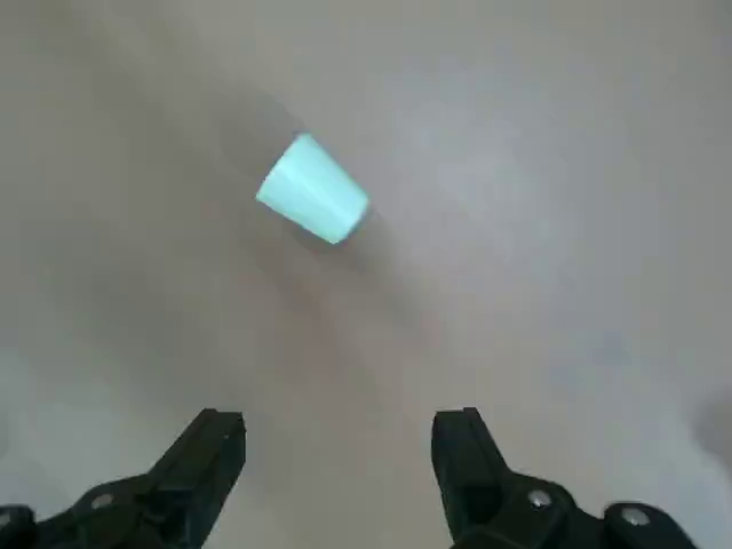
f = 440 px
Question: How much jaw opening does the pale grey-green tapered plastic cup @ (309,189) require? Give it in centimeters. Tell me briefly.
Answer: Side to side, the width of the pale grey-green tapered plastic cup @ (309,189) is about 8.5cm.

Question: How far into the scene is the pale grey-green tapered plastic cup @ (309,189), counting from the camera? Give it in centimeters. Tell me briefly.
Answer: Looking through the camera, the pale grey-green tapered plastic cup @ (309,189) is about 37.3cm away.

